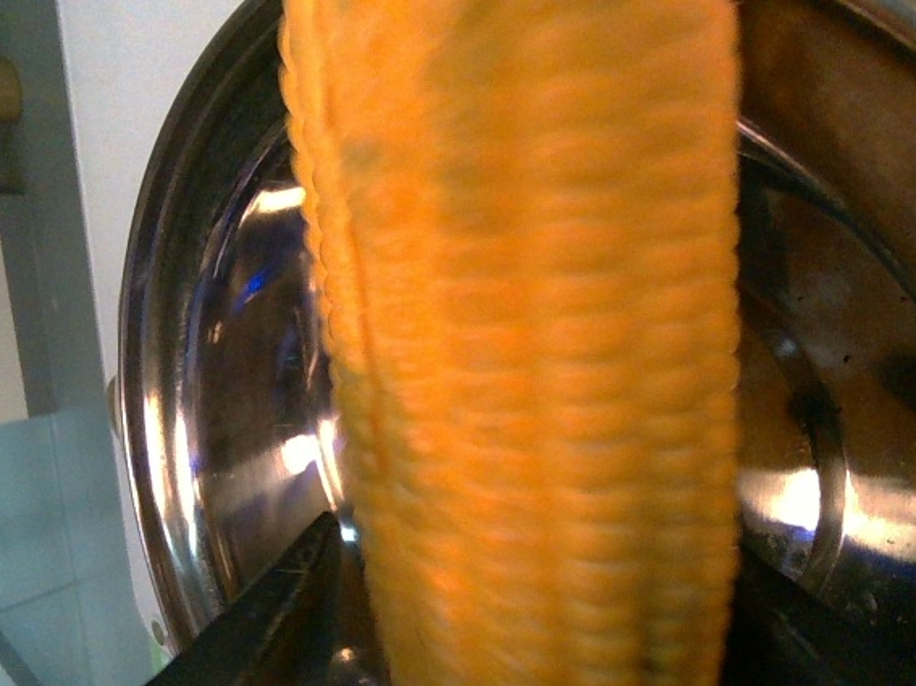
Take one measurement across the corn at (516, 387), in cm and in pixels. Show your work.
Real size: about 4.5 cm
Opposite edges: (335, 387), (732, 387)
Size in pixels = 732 - 335 = 397 px
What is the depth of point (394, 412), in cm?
6.9
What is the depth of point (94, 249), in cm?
50.3
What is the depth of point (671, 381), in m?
0.06
